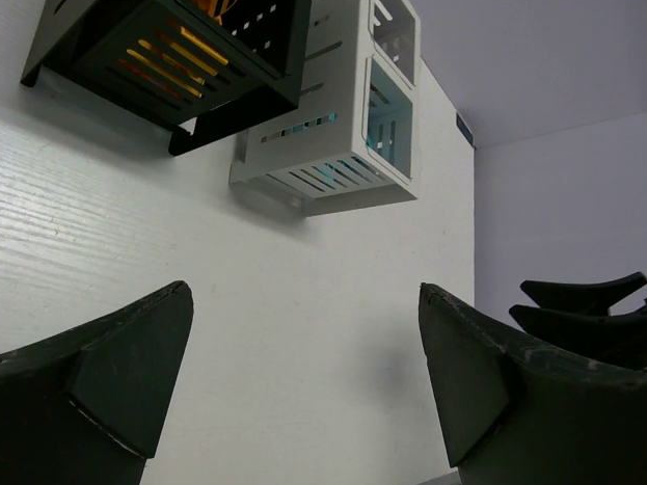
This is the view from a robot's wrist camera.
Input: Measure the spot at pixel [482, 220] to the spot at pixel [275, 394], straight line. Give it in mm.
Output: 726 mm
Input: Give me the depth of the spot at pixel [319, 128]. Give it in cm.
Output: 30.7 cm
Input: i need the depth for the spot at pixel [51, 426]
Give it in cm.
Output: 7.1 cm
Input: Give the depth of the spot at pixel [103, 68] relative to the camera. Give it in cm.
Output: 23.8 cm
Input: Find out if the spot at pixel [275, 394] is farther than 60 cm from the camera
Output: No
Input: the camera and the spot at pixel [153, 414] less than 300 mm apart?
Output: Yes
